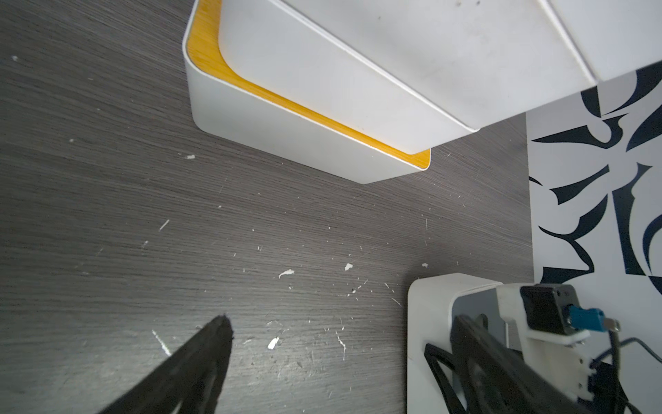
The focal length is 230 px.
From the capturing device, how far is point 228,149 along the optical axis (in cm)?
22.0

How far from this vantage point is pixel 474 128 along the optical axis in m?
0.163

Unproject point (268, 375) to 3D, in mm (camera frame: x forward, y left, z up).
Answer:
(214, 64, -153)

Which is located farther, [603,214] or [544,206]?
[544,206]

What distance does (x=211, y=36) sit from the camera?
0.135m

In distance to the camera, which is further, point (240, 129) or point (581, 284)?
point (581, 284)

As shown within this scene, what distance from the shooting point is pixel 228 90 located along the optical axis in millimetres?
143

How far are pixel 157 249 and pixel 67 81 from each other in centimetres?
13.0

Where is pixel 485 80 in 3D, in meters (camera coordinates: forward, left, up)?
(0.124, -0.079, 0.060)

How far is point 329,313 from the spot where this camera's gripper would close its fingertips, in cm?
17.3

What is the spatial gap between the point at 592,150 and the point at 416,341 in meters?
0.641

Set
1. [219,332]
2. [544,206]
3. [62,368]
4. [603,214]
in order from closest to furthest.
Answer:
[219,332] < [62,368] < [603,214] < [544,206]

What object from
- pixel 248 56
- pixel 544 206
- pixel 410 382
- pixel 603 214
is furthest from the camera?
pixel 544 206

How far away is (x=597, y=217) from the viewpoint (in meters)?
0.518

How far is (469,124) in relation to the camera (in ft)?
0.523

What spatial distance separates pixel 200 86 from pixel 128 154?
0.093 m

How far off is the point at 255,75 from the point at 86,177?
0.479 feet

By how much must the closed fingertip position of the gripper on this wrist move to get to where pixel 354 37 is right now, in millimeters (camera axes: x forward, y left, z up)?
(13, -8, 121)

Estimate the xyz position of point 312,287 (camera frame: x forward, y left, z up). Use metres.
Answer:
(0.249, 0.026, -0.089)

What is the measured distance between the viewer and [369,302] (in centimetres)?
28.5

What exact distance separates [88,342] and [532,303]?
32.5 cm

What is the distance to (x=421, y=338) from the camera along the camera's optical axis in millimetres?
272

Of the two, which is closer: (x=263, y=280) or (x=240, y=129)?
(x=240, y=129)

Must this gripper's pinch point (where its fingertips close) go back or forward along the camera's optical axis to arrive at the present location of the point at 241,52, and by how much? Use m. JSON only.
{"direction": "forward", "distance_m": 0.028}

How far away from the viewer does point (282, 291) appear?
9.09 inches

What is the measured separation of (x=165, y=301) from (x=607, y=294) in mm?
765

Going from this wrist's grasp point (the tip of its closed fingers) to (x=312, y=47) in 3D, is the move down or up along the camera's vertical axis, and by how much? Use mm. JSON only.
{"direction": "up", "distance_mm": 121}
